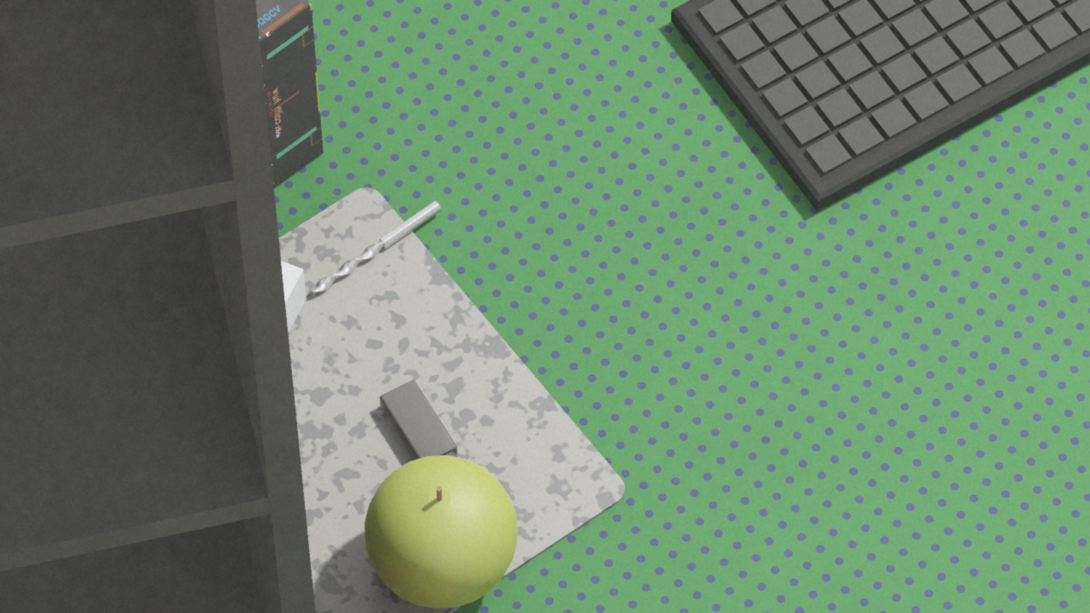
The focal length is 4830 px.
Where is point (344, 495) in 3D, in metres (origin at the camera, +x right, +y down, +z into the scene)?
(-0.094, 0.088, 2.251)

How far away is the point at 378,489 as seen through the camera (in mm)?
2200

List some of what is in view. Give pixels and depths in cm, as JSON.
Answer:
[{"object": "plug", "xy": [417, 422], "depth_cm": 225.9}]

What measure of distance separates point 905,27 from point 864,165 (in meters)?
0.08

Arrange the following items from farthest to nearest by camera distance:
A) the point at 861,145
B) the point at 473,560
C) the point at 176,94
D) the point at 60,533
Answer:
the point at 861,145, the point at 473,560, the point at 60,533, the point at 176,94

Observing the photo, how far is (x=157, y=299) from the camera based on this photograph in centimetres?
200.3

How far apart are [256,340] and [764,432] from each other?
18.84 inches

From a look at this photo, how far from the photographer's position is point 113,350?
1.99 metres

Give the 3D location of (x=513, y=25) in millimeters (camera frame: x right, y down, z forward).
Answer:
(-15, -139, 2385)

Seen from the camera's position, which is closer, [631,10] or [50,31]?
[50,31]

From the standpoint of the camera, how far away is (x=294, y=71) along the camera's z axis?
7.443 feet

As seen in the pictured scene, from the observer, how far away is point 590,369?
228.8 centimetres

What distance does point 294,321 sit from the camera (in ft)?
7.53

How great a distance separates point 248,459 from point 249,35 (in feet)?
1.11

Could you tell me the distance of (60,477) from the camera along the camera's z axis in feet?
6.43

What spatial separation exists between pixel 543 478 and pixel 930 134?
0.859 ft

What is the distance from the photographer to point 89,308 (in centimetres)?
200.1

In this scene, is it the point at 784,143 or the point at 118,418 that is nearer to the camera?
the point at 118,418
